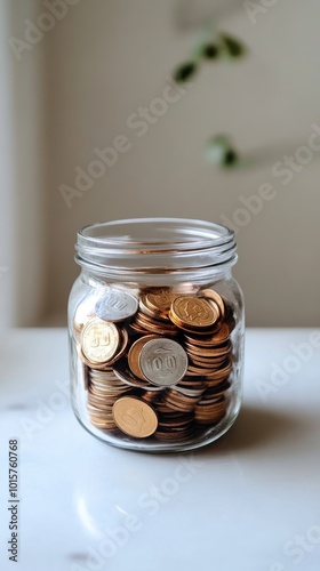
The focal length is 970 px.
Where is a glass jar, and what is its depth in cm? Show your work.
Pixel: (156, 332)
Edge pixels: (153, 218), (158, 451)
Apparent size = sqrt((158 - 153)**2 + (451 - 218)**2) = 233 px
Real size ~ 11.5 cm
Distance = focal length * real size / apparent size = 970 * 11.5 / 233 = 47.9 cm
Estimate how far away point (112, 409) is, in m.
0.47
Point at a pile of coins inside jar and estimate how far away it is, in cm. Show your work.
Pixel: (156, 361)
Edge pixels: (73, 323), (229, 393)
Apparent size = sqrt((229 - 73)**2 + (393 - 323)**2) = 171 px
Real size ~ 8.3 cm
Distance = focal length * real size / apparent size = 970 * 8.3 / 171 = 47.1 cm
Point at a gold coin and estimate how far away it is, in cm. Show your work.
Pixel: (193, 313)
Edge pixels: (170, 308), (217, 318)
Apparent size = sqrt((217 - 170)**2 + (318 - 308)**2) = 48 px
Real size ~ 2.3 cm
Distance = focal length * real size / apparent size = 970 * 2.3 / 48 = 46.5 cm
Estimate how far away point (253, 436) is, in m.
0.50
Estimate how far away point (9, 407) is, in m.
0.54
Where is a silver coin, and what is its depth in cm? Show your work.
Pixel: (164, 362)
Edge pixels: (144, 345), (181, 378)
Apparent size = sqrt((181 - 144)**2 + (378 - 345)**2) = 50 px
Real size ~ 2.4 cm
Distance = focal length * real size / apparent size = 970 * 2.4 / 50 = 46.6 cm
